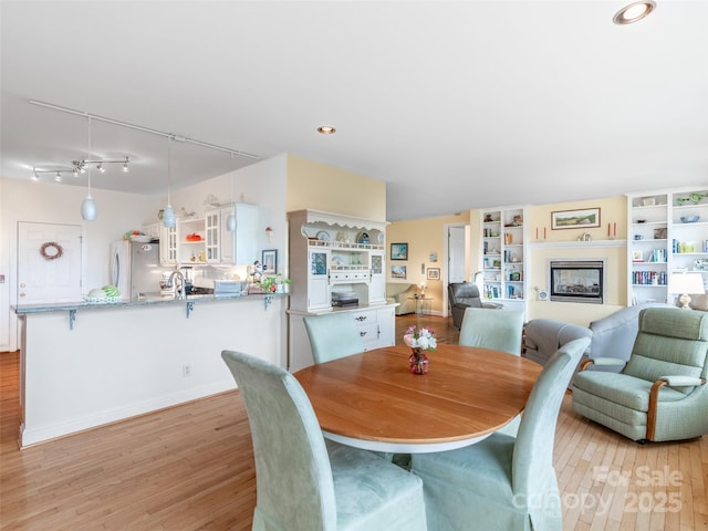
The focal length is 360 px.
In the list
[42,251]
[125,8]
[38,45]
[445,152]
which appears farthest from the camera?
[42,251]

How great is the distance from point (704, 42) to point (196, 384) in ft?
15.1

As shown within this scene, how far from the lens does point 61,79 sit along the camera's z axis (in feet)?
8.04

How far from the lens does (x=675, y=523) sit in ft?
6.03

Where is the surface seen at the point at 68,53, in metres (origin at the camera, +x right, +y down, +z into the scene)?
(-1.73, -1.28, 2.15)

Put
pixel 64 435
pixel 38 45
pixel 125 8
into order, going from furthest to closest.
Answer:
1. pixel 64 435
2. pixel 38 45
3. pixel 125 8

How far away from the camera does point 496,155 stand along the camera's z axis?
411 cm

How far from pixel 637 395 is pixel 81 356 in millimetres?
4326

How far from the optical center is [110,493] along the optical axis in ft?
6.87

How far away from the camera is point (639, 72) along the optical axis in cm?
232

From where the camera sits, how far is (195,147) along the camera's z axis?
12.8 ft

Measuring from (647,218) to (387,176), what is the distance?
4881 millimetres

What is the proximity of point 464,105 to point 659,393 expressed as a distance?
2617 millimetres

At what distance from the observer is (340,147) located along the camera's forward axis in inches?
150

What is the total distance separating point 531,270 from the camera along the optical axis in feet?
24.4

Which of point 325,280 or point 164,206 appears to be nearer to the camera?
point 325,280

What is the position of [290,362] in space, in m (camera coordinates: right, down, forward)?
(-0.73, 1.12, 4.12)

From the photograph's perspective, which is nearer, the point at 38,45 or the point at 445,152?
the point at 38,45

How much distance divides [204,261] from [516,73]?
4.31 meters

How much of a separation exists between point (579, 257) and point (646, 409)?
5.02m

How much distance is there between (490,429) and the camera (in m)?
1.32

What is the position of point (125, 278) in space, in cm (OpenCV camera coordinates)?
(-384, 21, 599)

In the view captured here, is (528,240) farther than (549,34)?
Yes
